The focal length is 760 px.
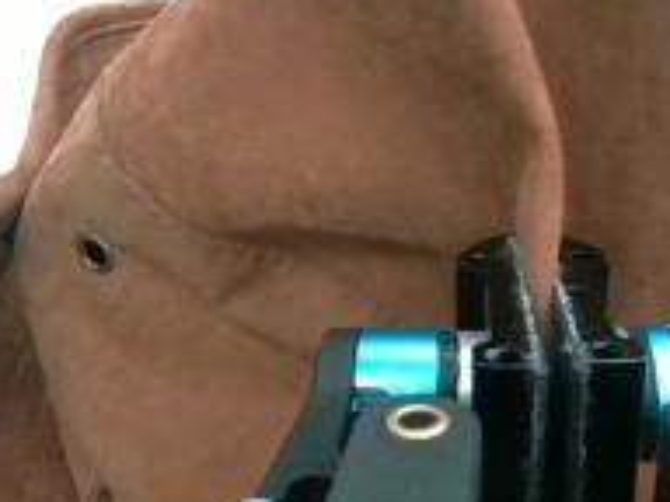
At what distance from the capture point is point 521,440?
80 millimetres

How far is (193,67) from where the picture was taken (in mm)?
129

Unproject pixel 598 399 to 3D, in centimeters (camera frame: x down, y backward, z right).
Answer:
(1.6, -7.7, 2.8)

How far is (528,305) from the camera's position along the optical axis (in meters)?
0.094

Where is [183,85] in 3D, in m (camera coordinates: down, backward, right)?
(-0.027, -0.130, -0.024)

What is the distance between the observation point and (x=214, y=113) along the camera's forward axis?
0.130 metres

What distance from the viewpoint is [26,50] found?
0.339 meters

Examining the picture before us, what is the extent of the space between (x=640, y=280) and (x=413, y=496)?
3.69 inches

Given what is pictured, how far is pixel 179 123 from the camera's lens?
132mm

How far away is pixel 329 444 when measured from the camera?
76 mm

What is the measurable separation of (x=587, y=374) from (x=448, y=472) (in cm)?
2.3

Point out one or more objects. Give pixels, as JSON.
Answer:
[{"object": "hat", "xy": [406, 78]}]

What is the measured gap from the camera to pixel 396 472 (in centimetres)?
6.3
